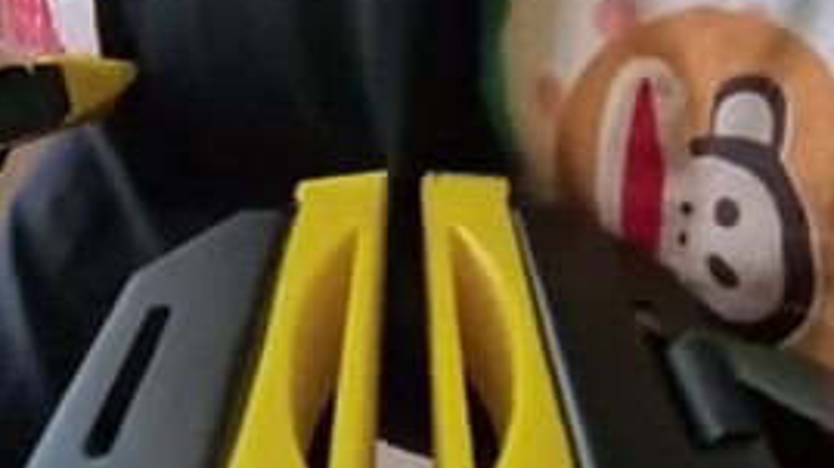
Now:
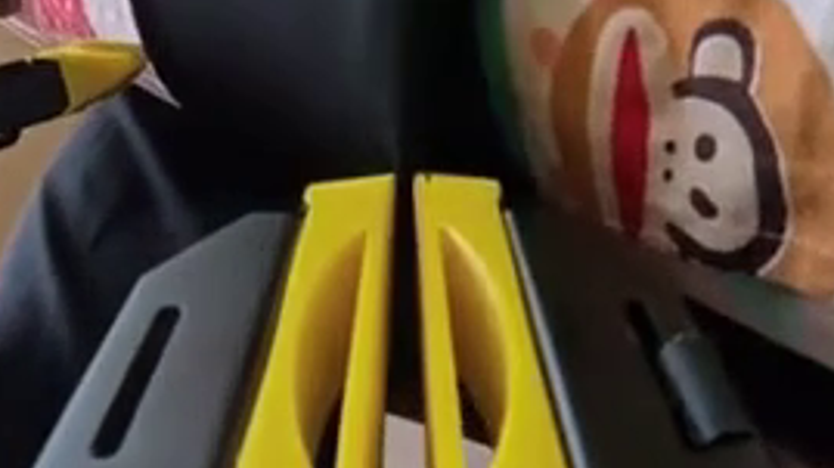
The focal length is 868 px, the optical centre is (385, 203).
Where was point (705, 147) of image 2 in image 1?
[726, 212]
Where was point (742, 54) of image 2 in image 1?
[771, 114]
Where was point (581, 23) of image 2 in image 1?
[589, 72]
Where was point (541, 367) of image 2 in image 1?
moved
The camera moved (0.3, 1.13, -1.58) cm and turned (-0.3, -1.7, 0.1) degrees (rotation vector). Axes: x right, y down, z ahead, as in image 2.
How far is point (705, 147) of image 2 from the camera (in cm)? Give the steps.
Same point in image 1: (726, 212)
Lens distortion: too large to triangulate
Depth by eye ≈ 15.9 cm
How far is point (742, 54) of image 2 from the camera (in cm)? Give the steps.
Same point in image 1: (771, 114)
Lens distortion: too large to triangulate
Depth by eye ≈ 14.7 cm
